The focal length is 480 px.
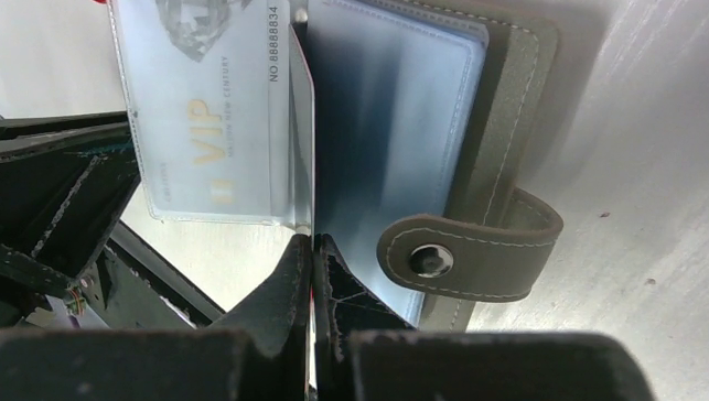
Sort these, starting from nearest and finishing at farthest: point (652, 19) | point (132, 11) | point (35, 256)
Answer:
1. point (652, 19)
2. point (132, 11)
3. point (35, 256)

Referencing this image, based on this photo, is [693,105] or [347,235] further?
[347,235]

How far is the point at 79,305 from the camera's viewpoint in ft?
1.418

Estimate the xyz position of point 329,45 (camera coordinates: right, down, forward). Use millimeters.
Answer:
(-8, -46, 139)

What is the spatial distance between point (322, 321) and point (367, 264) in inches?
3.20

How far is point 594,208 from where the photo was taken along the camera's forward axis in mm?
126

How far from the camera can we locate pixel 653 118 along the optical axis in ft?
0.360

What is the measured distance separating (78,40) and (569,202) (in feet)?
0.806

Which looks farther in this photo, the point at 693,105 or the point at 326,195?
the point at 326,195

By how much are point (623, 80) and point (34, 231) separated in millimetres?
203

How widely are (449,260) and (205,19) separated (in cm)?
10.0

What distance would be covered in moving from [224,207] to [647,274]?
13.6 cm

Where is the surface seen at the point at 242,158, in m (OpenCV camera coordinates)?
(-0.040, -0.015, 0.167)

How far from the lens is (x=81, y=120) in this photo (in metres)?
0.198

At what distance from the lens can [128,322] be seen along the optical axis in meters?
0.384

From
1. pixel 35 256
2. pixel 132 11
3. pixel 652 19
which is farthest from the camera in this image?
pixel 35 256

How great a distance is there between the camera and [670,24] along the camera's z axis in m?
0.100

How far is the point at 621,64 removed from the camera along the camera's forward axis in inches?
4.26

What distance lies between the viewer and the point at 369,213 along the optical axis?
15.2 centimetres

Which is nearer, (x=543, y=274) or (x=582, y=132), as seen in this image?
(x=582, y=132)

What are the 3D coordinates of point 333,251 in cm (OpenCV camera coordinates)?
(-0.6, 1.3, 12.4)

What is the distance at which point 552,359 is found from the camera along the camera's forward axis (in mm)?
34

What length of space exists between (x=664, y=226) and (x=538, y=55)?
5.1 centimetres
